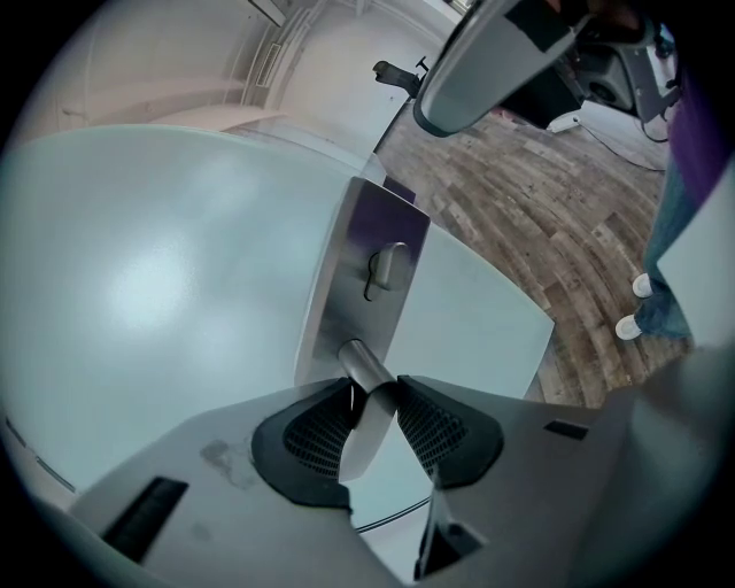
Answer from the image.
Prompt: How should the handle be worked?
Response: Grip the lever firmly, turn it gently, and then move the door slowly without forcing it.

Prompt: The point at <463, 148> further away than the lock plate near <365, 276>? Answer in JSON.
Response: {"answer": true}

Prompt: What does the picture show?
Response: A gripper with black fingertips is at a metal lever handle on a pale glass door, with a wood-look floor and part of a person at the right.

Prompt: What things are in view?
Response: A gripper, a metal handle and lock plate, a pale glass door, a wood-look floor, some grey and black equipment, and a person's legs and white shoes.

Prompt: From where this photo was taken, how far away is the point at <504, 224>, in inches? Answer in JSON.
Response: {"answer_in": 35.1}

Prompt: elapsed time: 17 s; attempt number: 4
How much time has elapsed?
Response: 17 s

